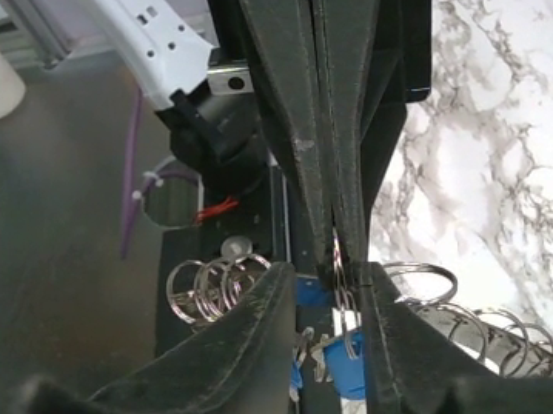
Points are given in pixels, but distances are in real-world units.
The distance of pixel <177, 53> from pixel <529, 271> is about 0.351 m.
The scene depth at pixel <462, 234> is 0.544 m.
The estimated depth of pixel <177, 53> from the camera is 0.504 m.
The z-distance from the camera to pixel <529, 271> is 0.507 m.
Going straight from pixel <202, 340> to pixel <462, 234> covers 0.483 m.
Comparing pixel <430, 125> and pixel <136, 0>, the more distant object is pixel <430, 125>.
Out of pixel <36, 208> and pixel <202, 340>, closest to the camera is pixel <202, 340>.
